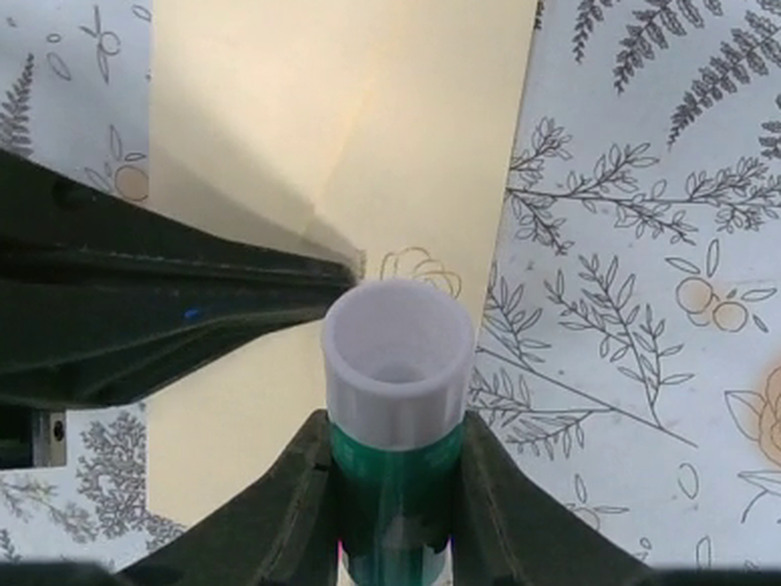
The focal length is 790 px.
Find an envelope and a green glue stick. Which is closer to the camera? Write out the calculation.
Envelope: pixel (341, 23), depth: about 21.0 cm
Green glue stick: pixel (395, 335), depth: about 10.3 cm
Depths: 10.3 < 21.0
Closer: green glue stick
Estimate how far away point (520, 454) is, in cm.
23.6
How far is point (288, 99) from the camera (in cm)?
22.1
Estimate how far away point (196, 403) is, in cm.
26.8
